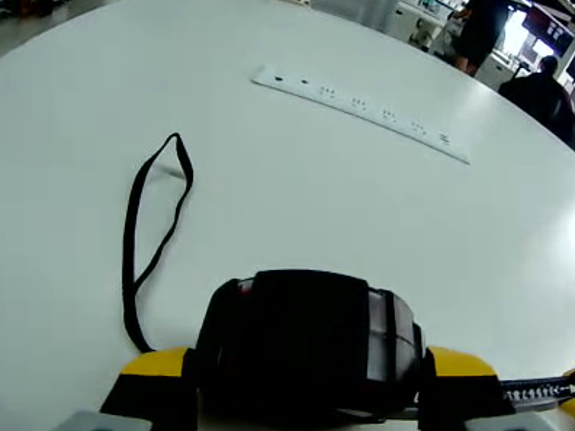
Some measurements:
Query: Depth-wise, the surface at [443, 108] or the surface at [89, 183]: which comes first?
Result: the surface at [89, 183]
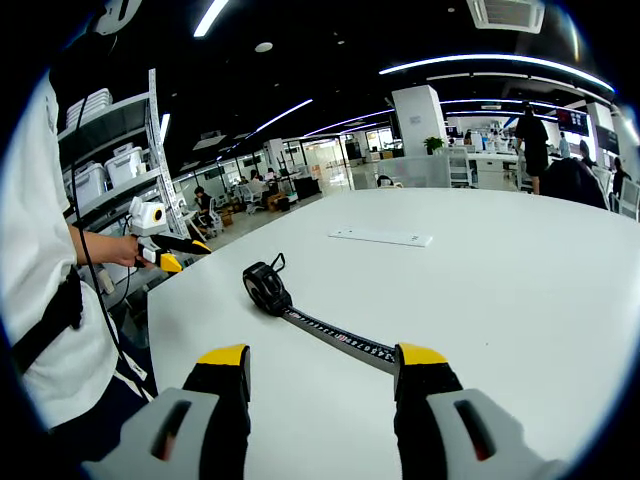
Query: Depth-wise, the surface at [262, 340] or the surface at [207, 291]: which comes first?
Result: the surface at [262, 340]
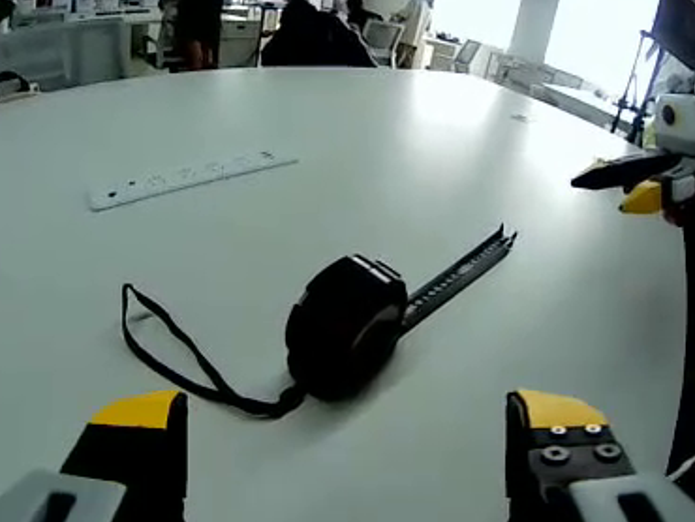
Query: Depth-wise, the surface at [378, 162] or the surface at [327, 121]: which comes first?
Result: the surface at [378, 162]
